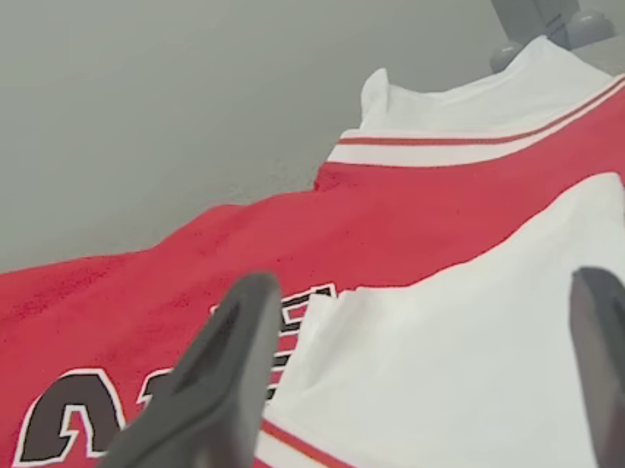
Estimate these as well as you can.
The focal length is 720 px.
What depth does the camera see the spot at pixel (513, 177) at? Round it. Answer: 27 centimetres
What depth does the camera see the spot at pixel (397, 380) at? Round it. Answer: 23 centimetres
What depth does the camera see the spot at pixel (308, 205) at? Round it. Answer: 34 centimetres
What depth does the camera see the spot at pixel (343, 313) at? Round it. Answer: 25 centimetres
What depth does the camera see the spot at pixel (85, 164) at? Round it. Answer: 92 centimetres
